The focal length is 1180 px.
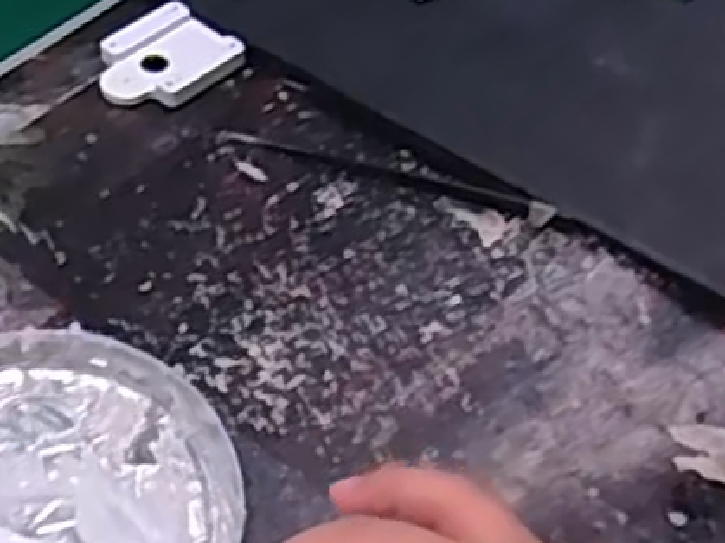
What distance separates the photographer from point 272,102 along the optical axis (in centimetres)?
47.3

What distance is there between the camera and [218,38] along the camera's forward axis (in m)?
0.48

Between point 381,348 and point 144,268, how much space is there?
8.8cm

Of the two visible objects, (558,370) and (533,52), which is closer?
(558,370)

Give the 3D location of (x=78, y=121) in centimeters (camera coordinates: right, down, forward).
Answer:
(-11.1, -5.8, 45.8)

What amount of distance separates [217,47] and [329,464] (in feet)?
0.65

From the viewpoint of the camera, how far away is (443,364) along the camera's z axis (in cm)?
39.1

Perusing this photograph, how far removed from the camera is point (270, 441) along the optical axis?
368 millimetres

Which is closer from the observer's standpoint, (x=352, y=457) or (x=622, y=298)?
(x=352, y=457)

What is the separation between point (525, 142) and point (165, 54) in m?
0.15

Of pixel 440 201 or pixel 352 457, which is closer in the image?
pixel 352 457

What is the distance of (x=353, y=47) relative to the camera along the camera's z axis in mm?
489

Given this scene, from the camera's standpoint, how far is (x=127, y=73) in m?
0.47

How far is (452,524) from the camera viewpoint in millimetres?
277

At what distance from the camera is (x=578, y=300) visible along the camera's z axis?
0.41 meters

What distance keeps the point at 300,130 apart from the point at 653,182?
0.14 metres

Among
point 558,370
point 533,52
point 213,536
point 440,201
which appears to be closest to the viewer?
point 213,536

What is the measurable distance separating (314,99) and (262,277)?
0.09 metres

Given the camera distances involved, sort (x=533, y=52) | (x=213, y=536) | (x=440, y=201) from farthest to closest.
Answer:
1. (x=533, y=52)
2. (x=440, y=201)
3. (x=213, y=536)

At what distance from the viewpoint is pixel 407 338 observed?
39.9cm

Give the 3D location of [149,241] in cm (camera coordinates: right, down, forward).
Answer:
(-7.6, -1.1, 41.8)

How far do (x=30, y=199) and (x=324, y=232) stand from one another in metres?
0.11

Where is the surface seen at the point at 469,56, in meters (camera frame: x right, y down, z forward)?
(0.044, -0.088, 0.486)
